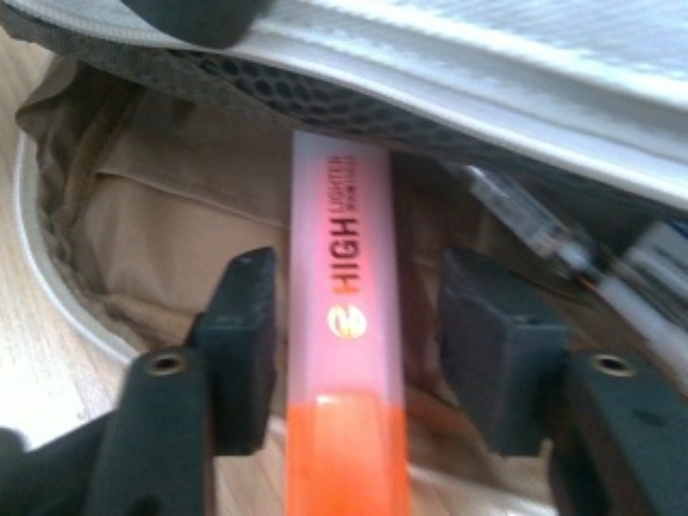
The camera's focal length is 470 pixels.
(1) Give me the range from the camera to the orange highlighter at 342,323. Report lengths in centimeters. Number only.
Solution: 8.4
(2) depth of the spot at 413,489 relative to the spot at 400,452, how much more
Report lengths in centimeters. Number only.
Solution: 3.0
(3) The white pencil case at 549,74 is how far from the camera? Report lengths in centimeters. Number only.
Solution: 6.1
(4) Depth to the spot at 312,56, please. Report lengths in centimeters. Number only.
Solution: 7.3
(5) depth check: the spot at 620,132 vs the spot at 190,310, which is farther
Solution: spot at 190,310
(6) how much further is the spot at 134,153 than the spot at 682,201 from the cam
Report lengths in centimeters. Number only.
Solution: 6.9
